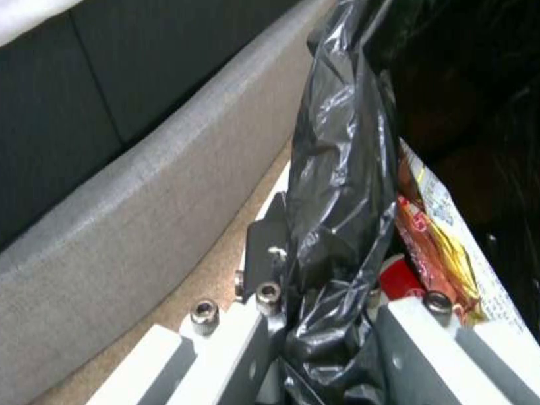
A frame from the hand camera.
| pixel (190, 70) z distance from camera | 15.6in |
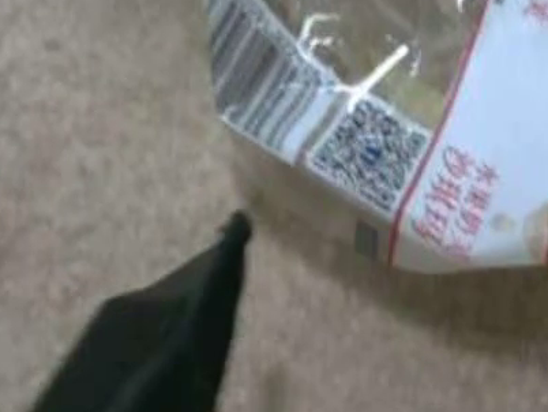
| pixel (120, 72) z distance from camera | 7.5in |
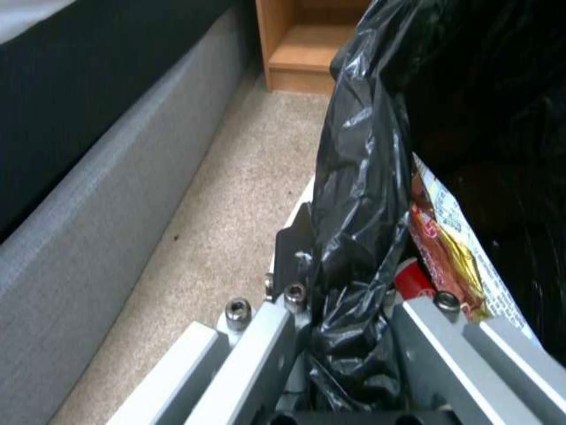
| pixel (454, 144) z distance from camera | 8.5in |
